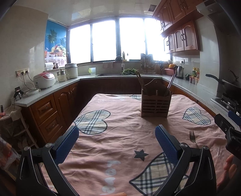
Let me know the depth of the spot at (79, 100).
A: 855mm B: 1569mm C: 466mm D: 2880mm
B
Depth reading at the slatted wooden utensil holder at (155, 104)?
A: 412mm B: 849mm C: 1749mm D: 200mm
A
Give me the depth of the spot at (44, 99).
A: 763mm B: 539mm C: 1079mm
A
Which is further off, the spot at (139, 169) or the spot at (141, 21)?
A: the spot at (141, 21) B: the spot at (139, 169)
A
Camera-wise, the spot at (37, 86) or the spot at (84, 70), which is closer?
A: the spot at (37, 86) B: the spot at (84, 70)
A
Depth reading at the spot at (59, 91)?
A: 247mm B: 1026mm C: 504mm D: 121mm
B
I need the actual distance from the slatted wooden utensil holder at (155, 104) to the spot at (79, 100), not the on-screen one.
A: 1429mm B: 2856mm C: 5705mm
A
